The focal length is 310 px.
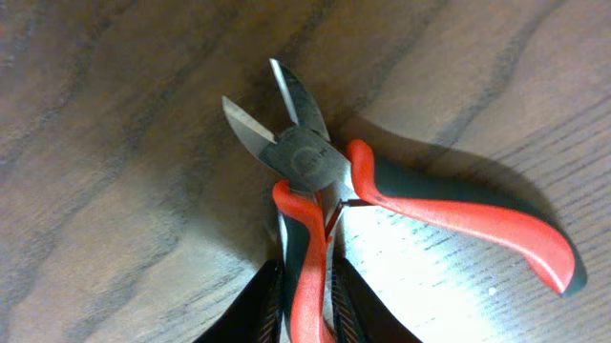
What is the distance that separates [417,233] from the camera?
0.296 ft

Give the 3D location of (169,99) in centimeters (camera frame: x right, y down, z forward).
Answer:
(-3.0, -1.6, 7.0)

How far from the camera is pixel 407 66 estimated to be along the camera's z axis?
0.07 metres

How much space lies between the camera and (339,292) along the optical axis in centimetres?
8.4

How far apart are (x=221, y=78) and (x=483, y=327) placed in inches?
4.77

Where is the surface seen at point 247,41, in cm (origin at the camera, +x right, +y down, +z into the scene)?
(-1.2, -2.7, 6.5)

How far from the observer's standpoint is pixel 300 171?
0.236ft

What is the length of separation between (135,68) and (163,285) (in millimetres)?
66

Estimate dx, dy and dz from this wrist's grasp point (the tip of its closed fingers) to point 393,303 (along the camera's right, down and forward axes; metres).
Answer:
(0.031, 0.010, 0.009)

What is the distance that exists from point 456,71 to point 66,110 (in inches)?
3.52

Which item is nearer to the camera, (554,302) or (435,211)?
(435,211)

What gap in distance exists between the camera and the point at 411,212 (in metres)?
0.08

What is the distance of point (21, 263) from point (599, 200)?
0.551 ft

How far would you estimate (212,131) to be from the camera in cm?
7.4

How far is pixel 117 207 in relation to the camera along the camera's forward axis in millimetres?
83

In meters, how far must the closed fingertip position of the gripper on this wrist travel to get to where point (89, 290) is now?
0.07

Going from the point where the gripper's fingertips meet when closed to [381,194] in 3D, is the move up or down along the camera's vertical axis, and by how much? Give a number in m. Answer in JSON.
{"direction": "up", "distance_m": 0.029}

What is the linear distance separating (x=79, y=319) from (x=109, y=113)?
3.02 inches

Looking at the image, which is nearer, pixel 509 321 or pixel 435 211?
pixel 435 211

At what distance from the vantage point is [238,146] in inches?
2.99

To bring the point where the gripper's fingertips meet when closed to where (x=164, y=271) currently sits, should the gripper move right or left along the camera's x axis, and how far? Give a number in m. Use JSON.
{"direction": "left", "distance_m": 0.042}

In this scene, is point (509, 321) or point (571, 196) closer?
point (571, 196)

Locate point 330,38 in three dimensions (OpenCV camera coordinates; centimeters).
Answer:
(0.6, -2.8, 6.5)

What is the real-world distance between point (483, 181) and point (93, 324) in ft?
0.43

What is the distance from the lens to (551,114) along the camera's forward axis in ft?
0.24
